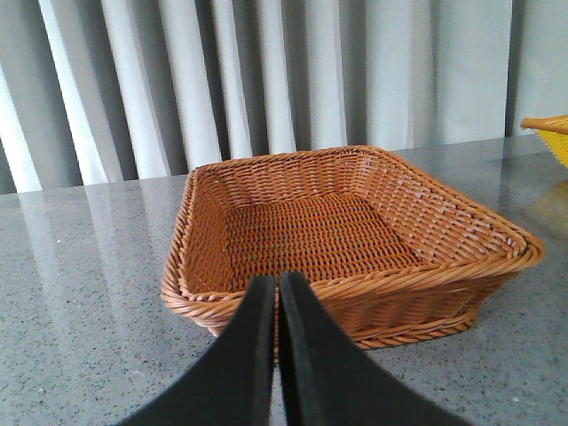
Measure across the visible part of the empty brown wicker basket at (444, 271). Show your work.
Actual size ≈ 25.3 cm
Edge pixels: (175, 230), (538, 262)
Size in the image = sqrt((538 - 175)^2 + (262 - 230)^2) = 364 px
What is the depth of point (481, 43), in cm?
73.7
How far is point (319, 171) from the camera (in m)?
0.555
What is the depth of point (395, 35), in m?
0.718
